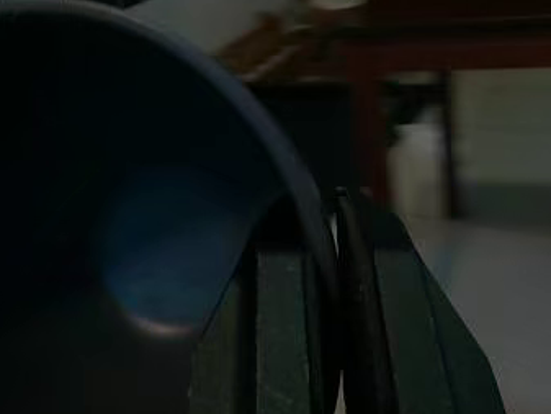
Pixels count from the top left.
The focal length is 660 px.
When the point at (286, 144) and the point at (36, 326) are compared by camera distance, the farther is the point at (36, 326).
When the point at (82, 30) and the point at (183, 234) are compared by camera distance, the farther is the point at (183, 234).
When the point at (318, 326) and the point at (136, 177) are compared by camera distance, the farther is the point at (136, 177).
